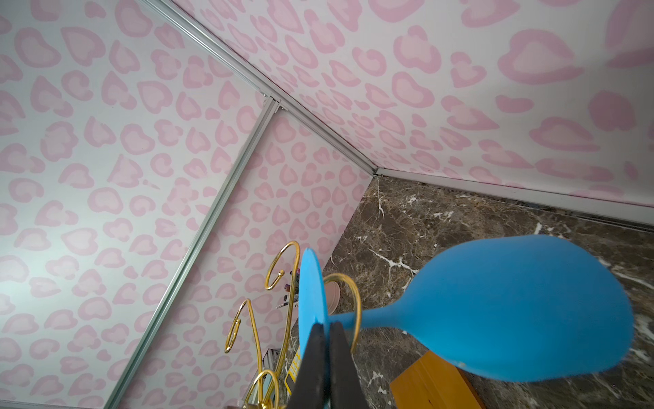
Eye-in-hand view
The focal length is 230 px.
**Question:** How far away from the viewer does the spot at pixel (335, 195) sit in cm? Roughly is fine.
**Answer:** 82 centimetres

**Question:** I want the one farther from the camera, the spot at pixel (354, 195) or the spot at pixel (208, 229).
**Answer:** the spot at pixel (354, 195)

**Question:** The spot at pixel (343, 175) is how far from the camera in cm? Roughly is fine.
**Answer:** 82 centimetres

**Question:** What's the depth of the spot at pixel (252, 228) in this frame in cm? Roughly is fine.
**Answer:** 74 centimetres

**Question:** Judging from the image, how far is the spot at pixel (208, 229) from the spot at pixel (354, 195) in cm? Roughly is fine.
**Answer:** 49 centimetres

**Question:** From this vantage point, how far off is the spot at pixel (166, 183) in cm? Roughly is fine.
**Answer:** 63 centimetres

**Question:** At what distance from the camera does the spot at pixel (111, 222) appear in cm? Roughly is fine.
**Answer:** 61 centimetres

